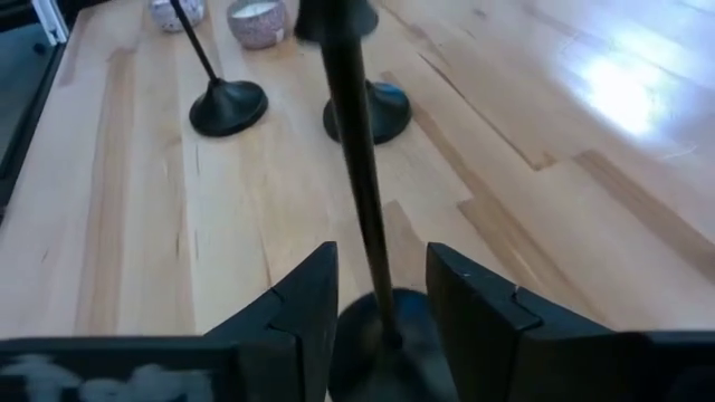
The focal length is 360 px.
left or right to line up w/ the candle stick holder at column 229, row 107? Return JSON.
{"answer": "left"}

left or right to line up w/ the small cup at column 257, row 16? Return JSON.
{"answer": "left"}

Along the direction of approach, how far does the candle stick holder at column 229, row 107 lie ahead of the tips, in cm? Return JSON.
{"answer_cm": 21.2}

